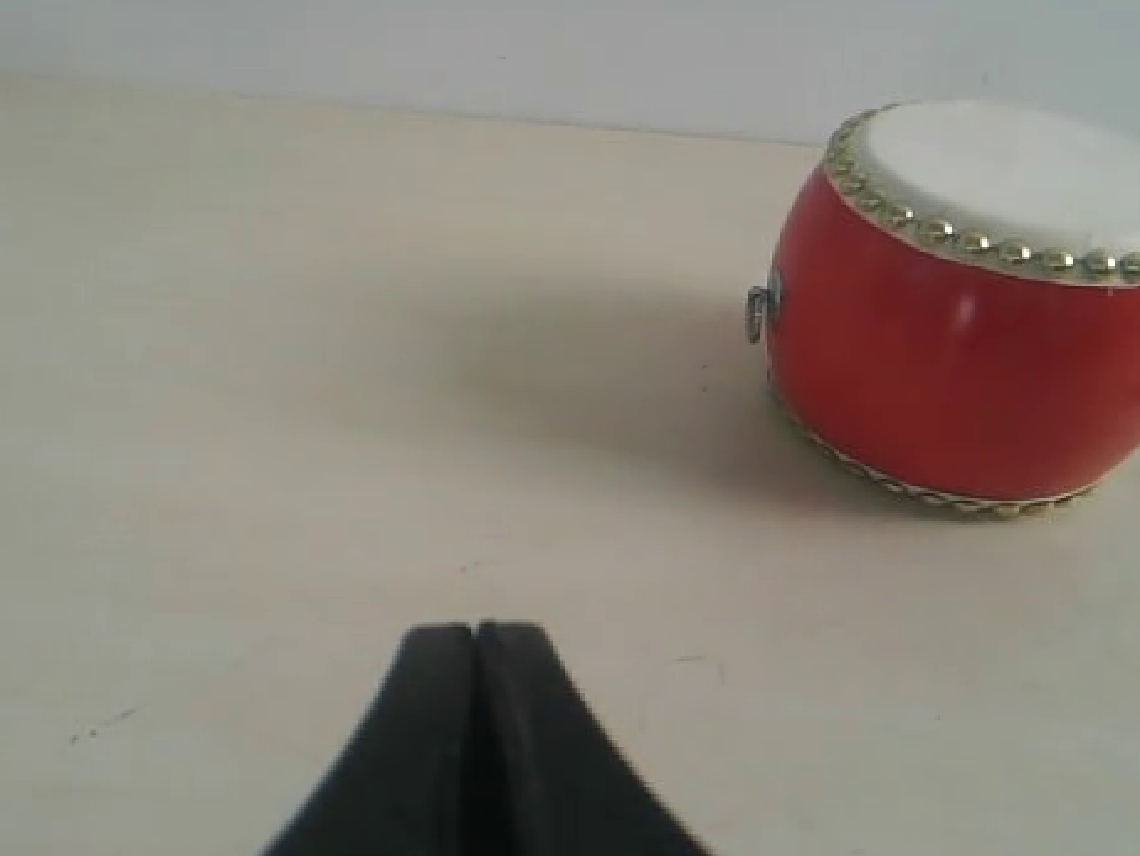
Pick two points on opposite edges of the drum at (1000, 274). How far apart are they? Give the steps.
Physical span ≈ 14.3 cm
Endpoints: (892, 490), (1077, 121)
Span in pixels = √((1077 - 892)² + (490 - 121)²) = 413 px
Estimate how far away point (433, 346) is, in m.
0.481
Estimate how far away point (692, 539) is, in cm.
39.7
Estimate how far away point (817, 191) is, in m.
0.412
